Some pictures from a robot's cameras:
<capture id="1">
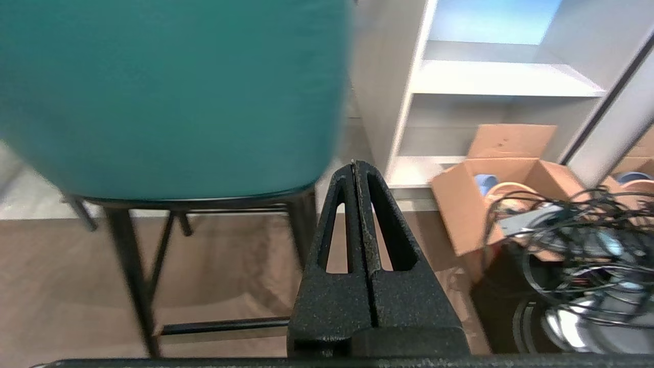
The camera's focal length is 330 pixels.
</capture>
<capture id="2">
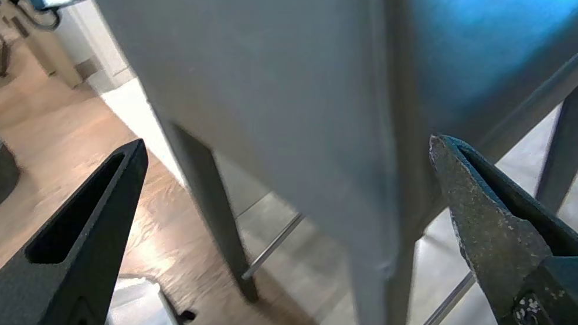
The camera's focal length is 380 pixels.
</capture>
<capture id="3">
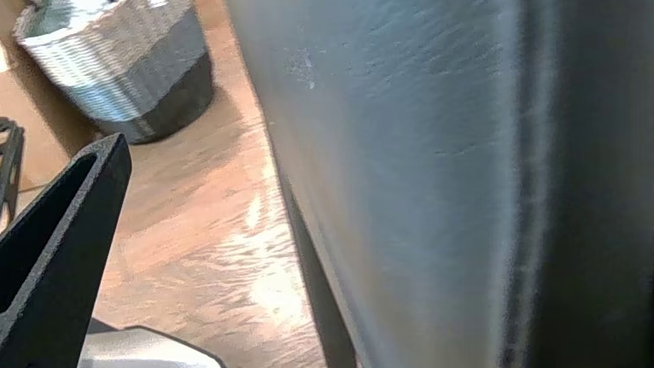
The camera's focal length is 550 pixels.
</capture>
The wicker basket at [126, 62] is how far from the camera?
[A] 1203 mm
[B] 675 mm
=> [A]
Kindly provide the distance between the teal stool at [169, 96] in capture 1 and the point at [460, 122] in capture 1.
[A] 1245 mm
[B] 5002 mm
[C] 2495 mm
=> [A]
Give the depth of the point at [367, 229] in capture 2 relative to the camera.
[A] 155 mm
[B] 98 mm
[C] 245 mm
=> [C]
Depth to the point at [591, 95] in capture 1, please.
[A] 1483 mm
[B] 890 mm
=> [B]
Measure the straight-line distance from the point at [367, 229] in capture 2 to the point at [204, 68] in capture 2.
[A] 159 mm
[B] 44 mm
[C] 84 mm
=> [A]
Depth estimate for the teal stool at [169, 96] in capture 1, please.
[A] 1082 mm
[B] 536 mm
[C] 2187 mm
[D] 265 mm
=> [D]
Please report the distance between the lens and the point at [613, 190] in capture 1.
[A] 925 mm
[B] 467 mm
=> [A]
